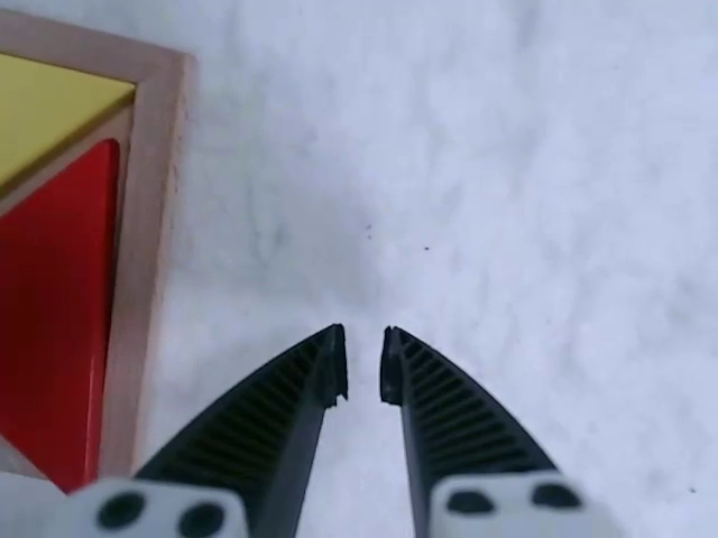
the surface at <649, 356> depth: 5.5 in
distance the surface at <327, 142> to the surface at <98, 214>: 2.3 in
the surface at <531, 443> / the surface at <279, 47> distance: 4.0 in
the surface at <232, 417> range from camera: 3.7 in
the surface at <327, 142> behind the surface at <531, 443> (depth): 1.5 in
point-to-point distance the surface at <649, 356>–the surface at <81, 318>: 5.9 in
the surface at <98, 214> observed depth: 4.8 in
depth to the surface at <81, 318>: 4.9 in
